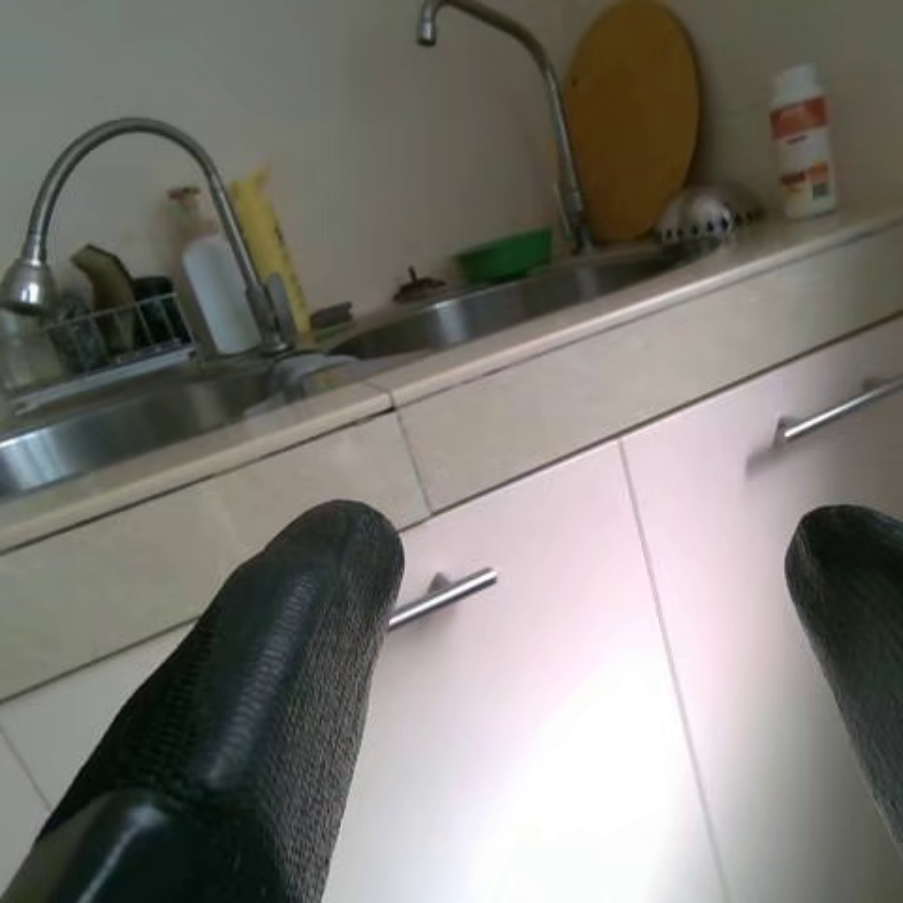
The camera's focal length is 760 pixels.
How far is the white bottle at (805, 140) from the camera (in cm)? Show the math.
Actual span ≈ 5.0 cm
Opposite edges: (775, 146), (830, 137)
Apparent span = √((830 − 775)² + (146 − 137)²) = 56 px
Depth = focal length × actual span ÷ apparent span = 760 × 5.0 ÷ 56 = 67.9 cm
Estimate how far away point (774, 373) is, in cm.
58.6
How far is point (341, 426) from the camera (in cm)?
43.6
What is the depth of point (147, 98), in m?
0.844
